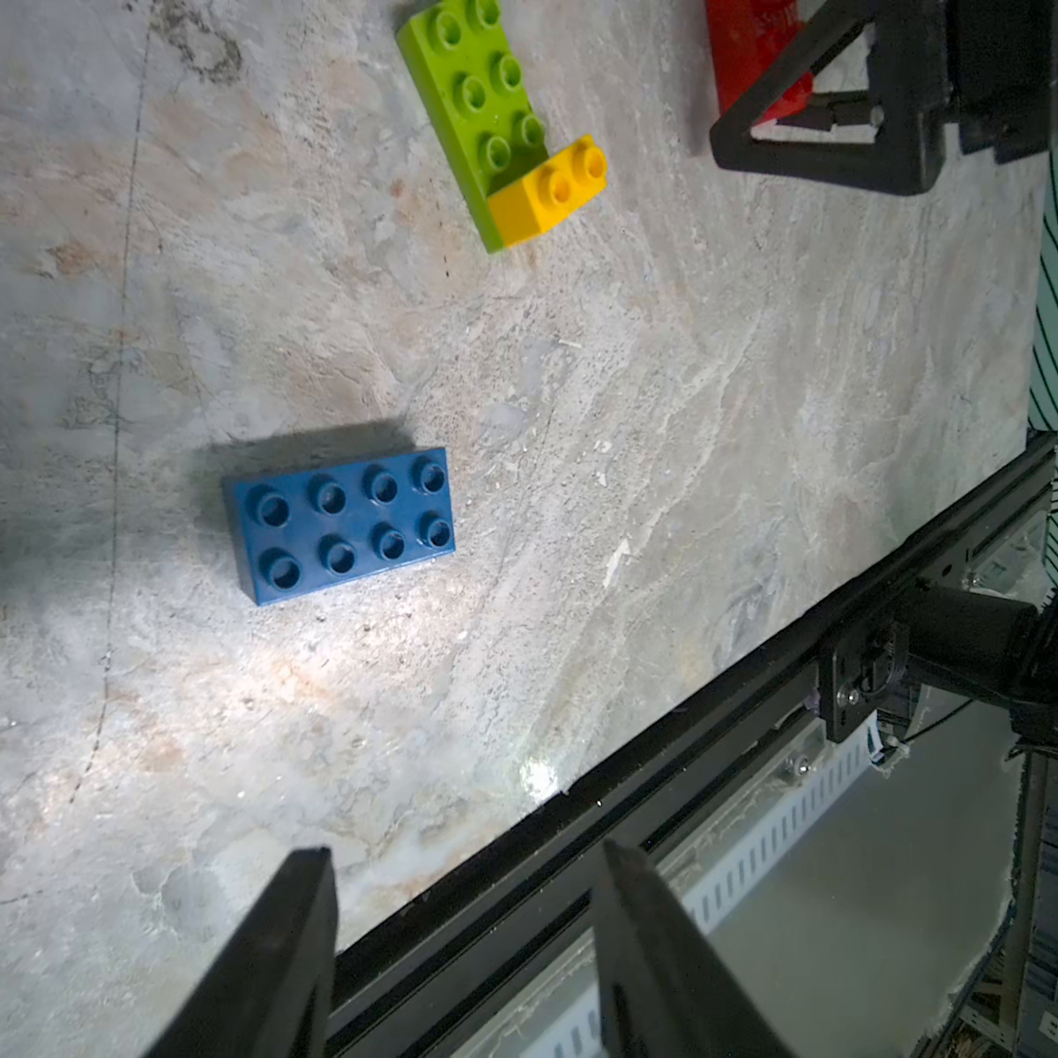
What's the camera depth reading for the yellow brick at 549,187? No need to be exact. 18 cm
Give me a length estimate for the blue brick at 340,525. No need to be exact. 6 cm
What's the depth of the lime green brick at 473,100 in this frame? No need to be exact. 18 cm
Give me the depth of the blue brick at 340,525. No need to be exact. 17 cm
